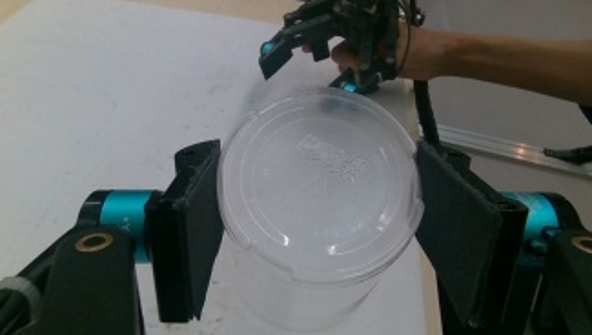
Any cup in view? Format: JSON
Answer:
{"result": true}
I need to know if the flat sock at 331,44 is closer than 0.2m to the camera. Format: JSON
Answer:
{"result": null}
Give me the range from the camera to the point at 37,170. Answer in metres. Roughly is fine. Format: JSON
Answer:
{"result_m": 0.34}
